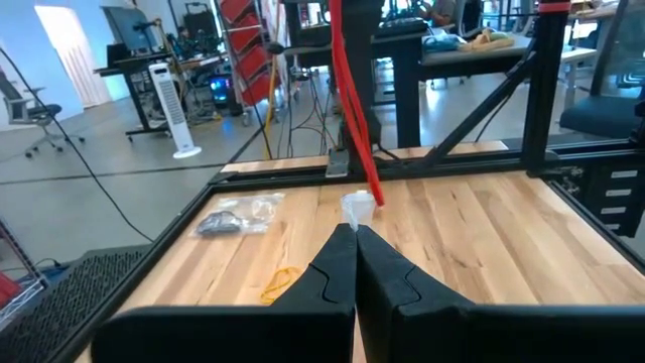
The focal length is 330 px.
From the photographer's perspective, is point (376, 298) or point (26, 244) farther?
point (26, 244)

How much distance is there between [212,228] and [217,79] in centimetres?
466.2

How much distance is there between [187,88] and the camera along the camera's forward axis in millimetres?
4882

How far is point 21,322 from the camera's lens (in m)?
0.715

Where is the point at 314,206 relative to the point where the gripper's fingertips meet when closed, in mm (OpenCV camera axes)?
(-33, 25, 581)

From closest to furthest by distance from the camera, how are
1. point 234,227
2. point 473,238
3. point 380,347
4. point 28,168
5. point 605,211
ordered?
point 380,347 < point 473,238 < point 234,227 < point 605,211 < point 28,168

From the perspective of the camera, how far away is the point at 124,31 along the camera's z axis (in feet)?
12.286

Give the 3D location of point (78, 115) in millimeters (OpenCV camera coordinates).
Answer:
(-3992, -1126, 5211)

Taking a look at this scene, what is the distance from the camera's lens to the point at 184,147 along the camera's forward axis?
12.075 feet

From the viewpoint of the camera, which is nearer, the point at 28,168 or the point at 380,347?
the point at 380,347

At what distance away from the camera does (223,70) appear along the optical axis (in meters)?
4.959

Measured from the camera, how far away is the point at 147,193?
9.591 feet

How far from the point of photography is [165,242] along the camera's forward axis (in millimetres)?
623

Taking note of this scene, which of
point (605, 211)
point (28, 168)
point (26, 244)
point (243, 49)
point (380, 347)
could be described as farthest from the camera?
point (28, 168)

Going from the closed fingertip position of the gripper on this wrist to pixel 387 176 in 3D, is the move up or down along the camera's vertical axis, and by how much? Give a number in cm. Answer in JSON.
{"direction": "up", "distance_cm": 3.8}

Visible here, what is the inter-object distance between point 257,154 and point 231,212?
2.681m

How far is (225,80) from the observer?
4792 mm

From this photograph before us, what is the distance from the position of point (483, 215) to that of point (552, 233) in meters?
0.106

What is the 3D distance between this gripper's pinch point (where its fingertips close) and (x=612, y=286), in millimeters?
467

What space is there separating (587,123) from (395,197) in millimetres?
1527

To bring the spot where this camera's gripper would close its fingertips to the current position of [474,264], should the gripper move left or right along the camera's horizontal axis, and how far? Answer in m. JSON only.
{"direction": "right", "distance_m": 0.205}

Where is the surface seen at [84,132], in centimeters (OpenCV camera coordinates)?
(-376.4, -82.1, 503.8)

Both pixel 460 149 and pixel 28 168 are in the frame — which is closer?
pixel 460 149

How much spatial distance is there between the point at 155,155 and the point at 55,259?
6.375 feet

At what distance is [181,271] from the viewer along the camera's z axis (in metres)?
0.552

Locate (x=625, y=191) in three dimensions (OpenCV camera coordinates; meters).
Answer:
(0.631, 0.012, 0.680)

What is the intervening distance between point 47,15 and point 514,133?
20.697 feet
